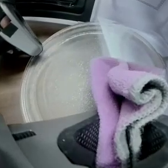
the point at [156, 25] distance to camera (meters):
0.196
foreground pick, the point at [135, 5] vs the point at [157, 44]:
point at [135, 5]
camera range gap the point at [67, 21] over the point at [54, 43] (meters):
0.041
